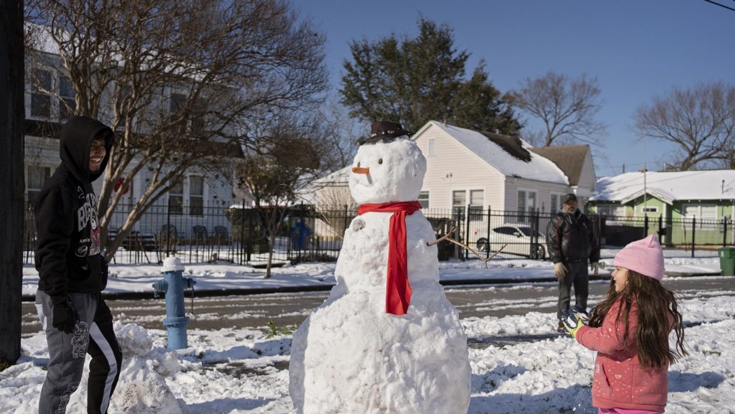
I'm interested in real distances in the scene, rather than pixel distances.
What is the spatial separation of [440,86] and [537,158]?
370 inches

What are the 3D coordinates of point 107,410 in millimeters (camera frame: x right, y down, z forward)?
(-1675, 1314, 3859)

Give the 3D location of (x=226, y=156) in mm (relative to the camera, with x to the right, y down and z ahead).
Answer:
(-2956, -1056, 12516)

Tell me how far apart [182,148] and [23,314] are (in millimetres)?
4001

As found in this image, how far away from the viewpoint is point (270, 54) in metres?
11.7

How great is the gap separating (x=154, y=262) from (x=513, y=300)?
32.6 ft

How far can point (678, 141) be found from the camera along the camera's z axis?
49.6m

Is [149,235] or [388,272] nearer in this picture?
[388,272]

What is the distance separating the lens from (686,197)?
3662cm

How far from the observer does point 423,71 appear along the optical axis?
3947cm

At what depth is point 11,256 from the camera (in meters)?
5.34

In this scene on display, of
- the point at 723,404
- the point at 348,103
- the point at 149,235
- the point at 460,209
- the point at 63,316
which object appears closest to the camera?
the point at 63,316

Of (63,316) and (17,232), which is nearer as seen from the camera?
(63,316)

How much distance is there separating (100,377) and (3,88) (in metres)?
3.17

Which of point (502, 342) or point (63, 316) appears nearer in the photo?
point (63, 316)

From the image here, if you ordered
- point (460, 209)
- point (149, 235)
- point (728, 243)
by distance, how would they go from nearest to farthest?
point (149, 235), point (460, 209), point (728, 243)

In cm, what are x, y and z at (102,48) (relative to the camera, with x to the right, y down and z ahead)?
(-467, -279, 1057)

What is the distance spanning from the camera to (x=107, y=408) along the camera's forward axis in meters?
3.65

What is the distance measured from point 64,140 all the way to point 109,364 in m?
1.36

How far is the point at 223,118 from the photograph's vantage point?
463 inches

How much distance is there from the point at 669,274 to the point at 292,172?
43.1 feet

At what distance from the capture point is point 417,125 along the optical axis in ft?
128

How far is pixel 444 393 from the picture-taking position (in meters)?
3.29
